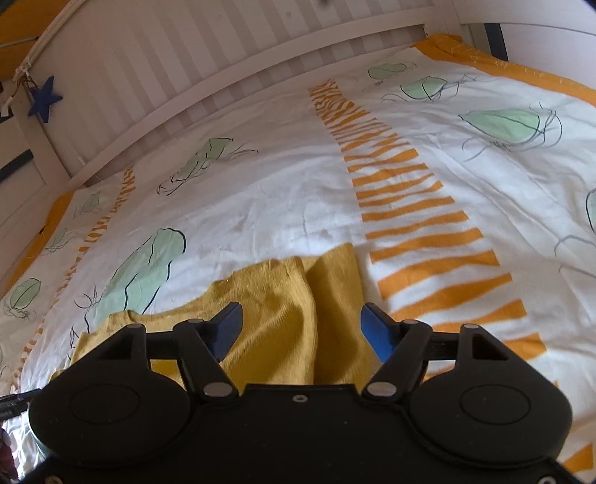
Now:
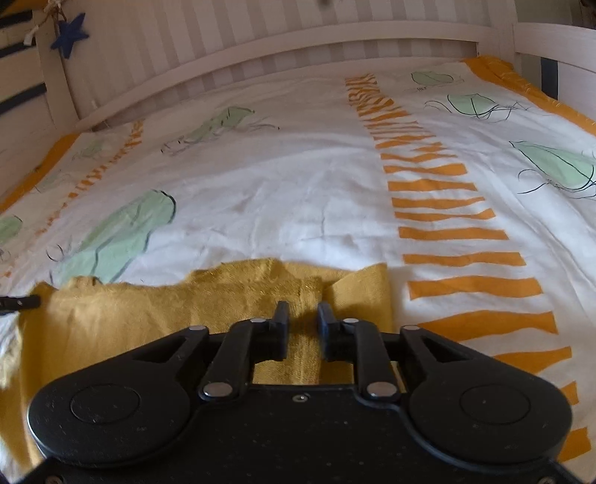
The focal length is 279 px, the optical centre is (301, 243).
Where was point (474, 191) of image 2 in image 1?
[425, 169]
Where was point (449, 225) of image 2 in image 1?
[404, 202]
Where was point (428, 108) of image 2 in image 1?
[385, 102]
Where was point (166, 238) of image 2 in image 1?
[184, 264]
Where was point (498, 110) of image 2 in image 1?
[447, 88]
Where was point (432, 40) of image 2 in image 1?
[381, 32]
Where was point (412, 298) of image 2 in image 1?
[373, 263]
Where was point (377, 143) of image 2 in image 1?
[342, 147]
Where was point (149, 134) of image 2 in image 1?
[141, 179]
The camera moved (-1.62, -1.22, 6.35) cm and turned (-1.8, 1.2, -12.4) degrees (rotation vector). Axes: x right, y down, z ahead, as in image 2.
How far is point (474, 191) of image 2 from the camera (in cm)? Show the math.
In image 1: (425, 169)
Lens distortion: too large to triangulate
Estimated depth ≈ 23.4 cm
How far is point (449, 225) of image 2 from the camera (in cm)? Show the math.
In image 1: (404, 202)
Lens distortion: too large to triangulate
Estimated depth ≈ 20.7 cm
